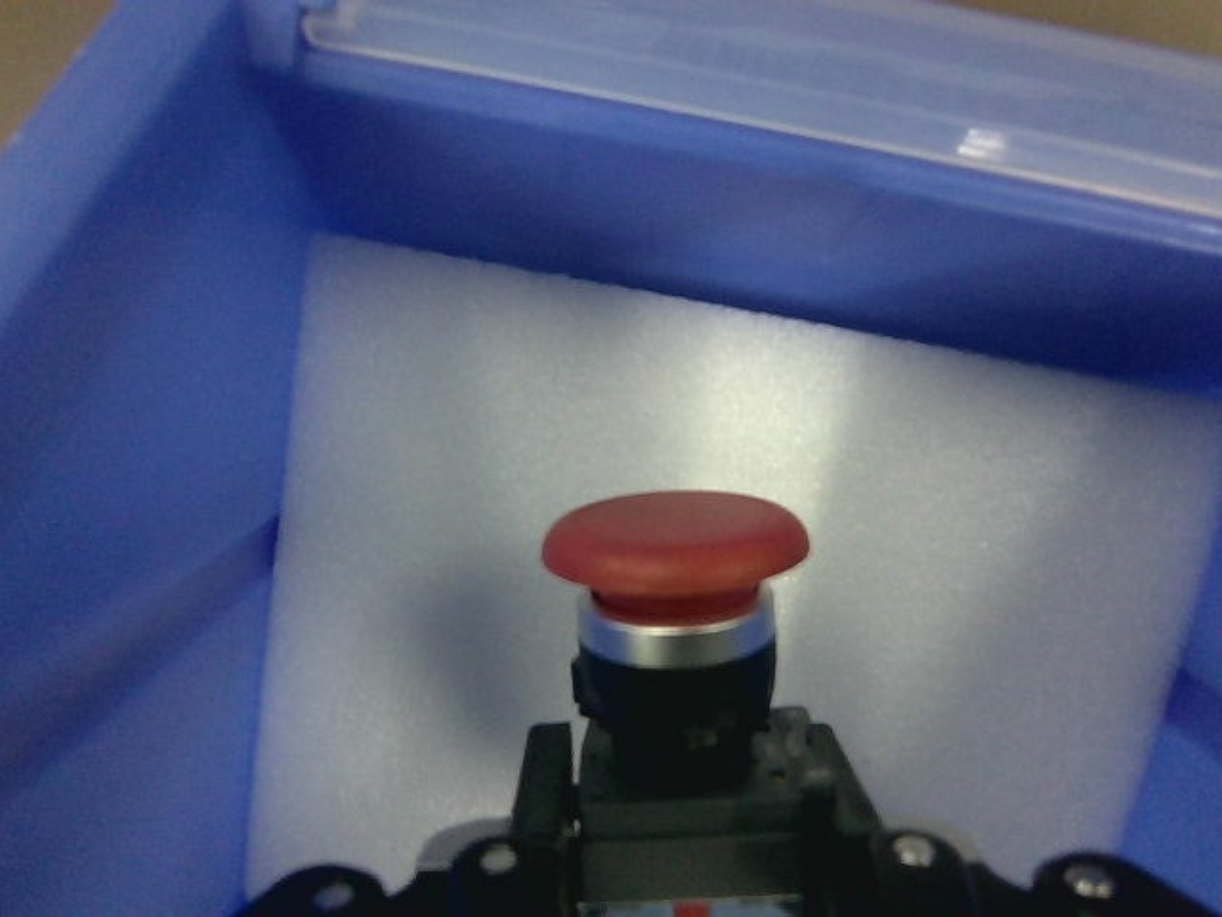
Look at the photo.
The range from the camera to the red-capped black button is 131mm.
The estimate for the length of the red-capped black button is 40mm.
